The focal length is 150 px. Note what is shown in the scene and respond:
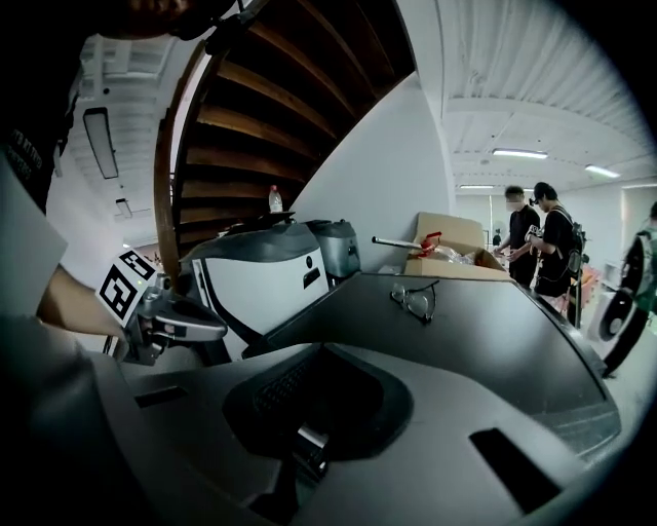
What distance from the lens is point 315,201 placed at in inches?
65.08

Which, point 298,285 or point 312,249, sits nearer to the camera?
point 298,285

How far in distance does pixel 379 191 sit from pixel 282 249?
48.06 inches

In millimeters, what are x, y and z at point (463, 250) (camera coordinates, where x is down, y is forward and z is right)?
(-122, 974, 1076)

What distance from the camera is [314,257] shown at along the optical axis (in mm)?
693

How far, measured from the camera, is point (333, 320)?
333mm

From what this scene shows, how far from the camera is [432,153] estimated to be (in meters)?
1.010

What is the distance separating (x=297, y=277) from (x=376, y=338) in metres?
0.378

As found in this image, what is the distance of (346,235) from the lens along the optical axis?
1.184m

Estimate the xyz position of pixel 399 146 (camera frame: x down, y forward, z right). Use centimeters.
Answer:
(-107.1, 110.6, 66.0)

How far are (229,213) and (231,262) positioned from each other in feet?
4.026

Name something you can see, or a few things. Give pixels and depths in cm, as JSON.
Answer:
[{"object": "cardboard box", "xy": [454, 243], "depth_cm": 101.3}]

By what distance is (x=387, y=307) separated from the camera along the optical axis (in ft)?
1.153

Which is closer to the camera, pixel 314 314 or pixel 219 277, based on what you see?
pixel 314 314

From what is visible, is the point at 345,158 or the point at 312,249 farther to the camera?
the point at 345,158

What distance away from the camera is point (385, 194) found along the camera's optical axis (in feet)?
4.309

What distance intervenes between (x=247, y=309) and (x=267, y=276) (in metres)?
0.135

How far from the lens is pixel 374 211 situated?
1409mm
